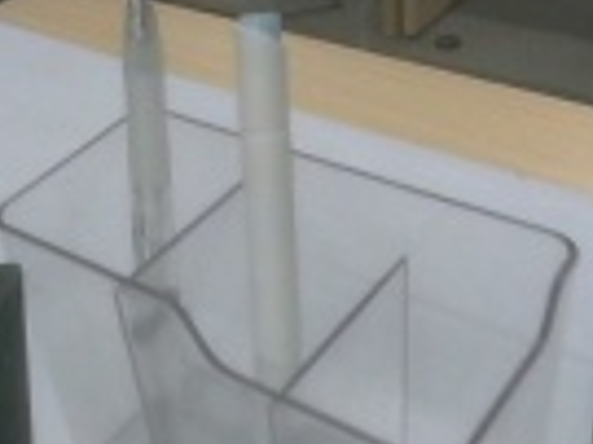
quick check: the white pen @ (265, 200) or the spot at (520, 200) closer to cam?
Answer:
the white pen @ (265, 200)
quick check: the spot at (397, 6) or the spot at (32, 283) closer to cam?
Answer:
the spot at (32, 283)
quick check: the spot at (98, 204) or the spot at (177, 340) closer to cam?
Answer:
the spot at (177, 340)
quick check: the spot at (107, 63) or the spot at (489, 314) closer to cam?
Answer:
the spot at (489, 314)
